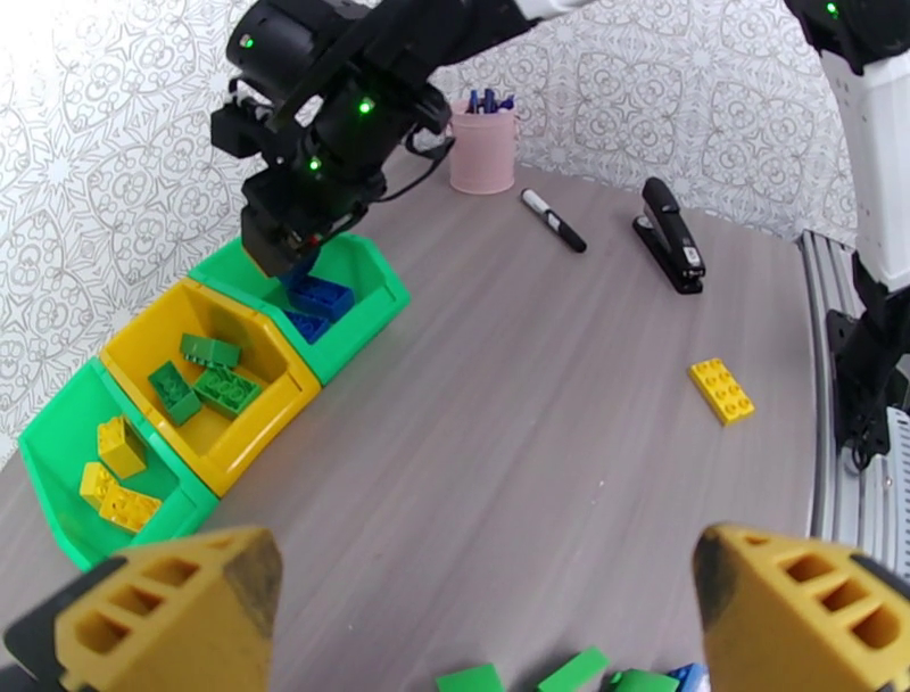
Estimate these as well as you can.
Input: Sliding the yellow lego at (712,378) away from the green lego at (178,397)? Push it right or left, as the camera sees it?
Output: Right.
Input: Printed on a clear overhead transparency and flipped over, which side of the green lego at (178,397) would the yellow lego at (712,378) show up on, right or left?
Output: Left.
